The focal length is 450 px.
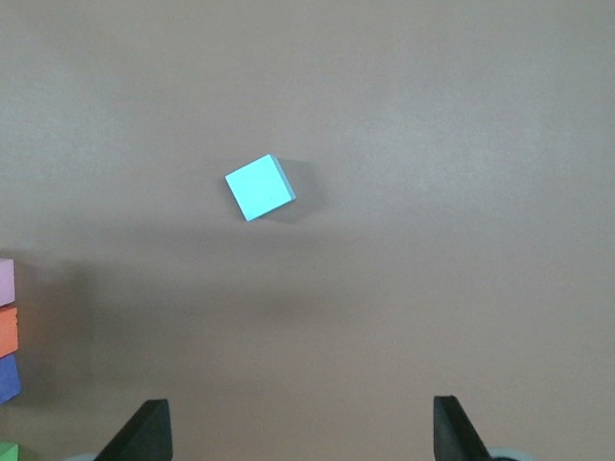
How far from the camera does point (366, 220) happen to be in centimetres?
57.7

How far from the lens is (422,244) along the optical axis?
22.55 inches

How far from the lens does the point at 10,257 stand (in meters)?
0.63

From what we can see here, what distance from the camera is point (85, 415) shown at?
2.106ft

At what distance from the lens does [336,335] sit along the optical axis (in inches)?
23.44

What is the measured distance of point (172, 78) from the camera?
58.5 cm

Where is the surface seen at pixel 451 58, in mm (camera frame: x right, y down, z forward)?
(180, -214, 548)

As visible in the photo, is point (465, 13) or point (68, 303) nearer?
point (465, 13)

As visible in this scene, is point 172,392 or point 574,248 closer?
point 574,248

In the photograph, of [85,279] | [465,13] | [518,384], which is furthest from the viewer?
[85,279]

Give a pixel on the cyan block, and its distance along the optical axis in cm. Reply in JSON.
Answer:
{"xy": [263, 188], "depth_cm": 52.3}

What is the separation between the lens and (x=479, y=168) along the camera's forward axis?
55.7 cm

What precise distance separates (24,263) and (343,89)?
0.49 m

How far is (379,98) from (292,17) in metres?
0.15

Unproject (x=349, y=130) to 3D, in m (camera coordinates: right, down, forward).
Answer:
(0.053, -0.127, 0.569)

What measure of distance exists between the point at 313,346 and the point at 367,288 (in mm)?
108

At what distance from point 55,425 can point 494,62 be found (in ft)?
2.54

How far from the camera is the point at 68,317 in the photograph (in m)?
0.63
